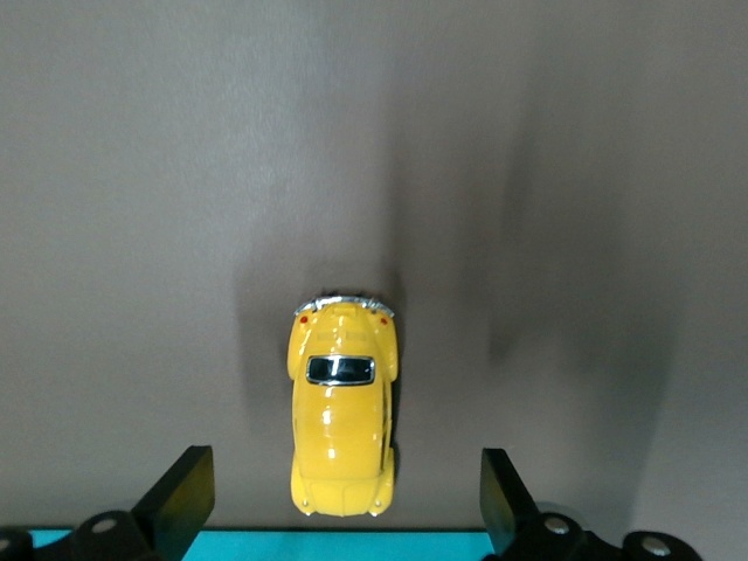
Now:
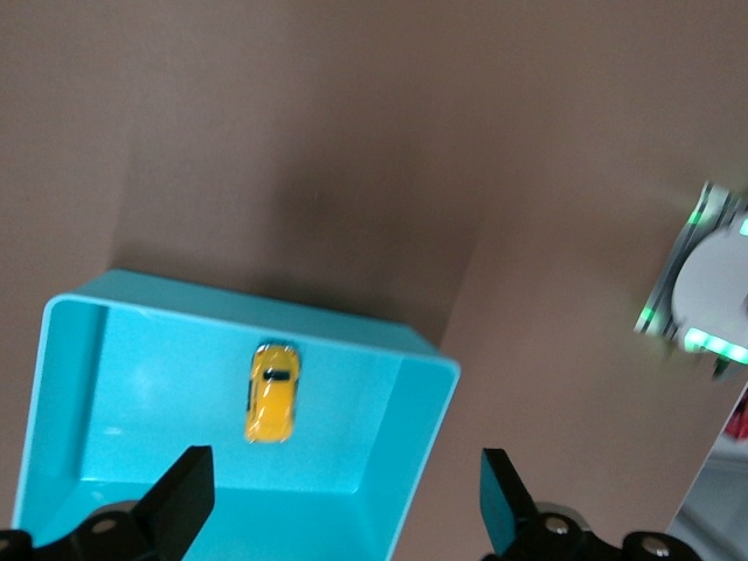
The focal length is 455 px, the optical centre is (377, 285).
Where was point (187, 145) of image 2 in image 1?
[17, 312]
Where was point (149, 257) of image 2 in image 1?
[30, 509]
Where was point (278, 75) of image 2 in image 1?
[136, 124]
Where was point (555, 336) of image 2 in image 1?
out of view
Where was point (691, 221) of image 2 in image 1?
out of view
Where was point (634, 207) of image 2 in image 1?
out of view
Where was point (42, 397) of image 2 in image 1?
out of view
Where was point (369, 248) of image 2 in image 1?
[433, 416]
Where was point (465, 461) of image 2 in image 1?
out of view
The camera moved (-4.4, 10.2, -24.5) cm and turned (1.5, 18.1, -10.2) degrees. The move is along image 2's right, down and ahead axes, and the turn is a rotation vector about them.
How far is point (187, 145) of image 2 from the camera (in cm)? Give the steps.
Match in image 1: (17, 312)
Lens distortion: small
With the camera's turn undone = (17, 312) rotated by (-1.5, -18.1, 10.2) degrees = (-308, 230)
Disparity in x = -308 − 187 = -495 px
Pixels from centre = -308 − 377 = -685 px
Depth = (focal length × move right − pixels from centre × move ahead) / disparity = (455 × (-4.4) − (-685) × (-24.5)) / (-495) = (-2002 − 16782.5) / (-495) = -18784.5 / (-495) = 37.9 cm
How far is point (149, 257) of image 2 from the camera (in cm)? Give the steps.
Match in image 1: (30, 509)
Lens distortion: small
With the camera's turn undone = (30, 509) rotated by (-1.5, -18.1, 10.2) degrees = (-354, 513)
Disparity in x = -354 − 149 = -503 px
Pixels from centre = -354 − 377 = -731 px
Depth = (focal length × move right − pixels from centre × move ahead) / disparity = (455 × (-4.4) − (-731) × (-24.5)) / (-503) = (-2002 − 17909.5) / (-503) = -19911.5 / (-503) = 39.6 cm
